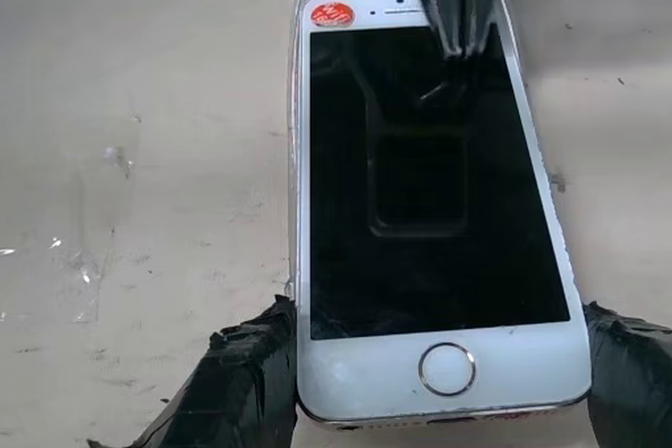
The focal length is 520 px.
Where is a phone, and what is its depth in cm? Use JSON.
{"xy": [440, 309], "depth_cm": 10.0}
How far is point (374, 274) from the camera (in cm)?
10.4
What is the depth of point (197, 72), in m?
0.139
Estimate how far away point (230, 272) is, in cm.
11.8
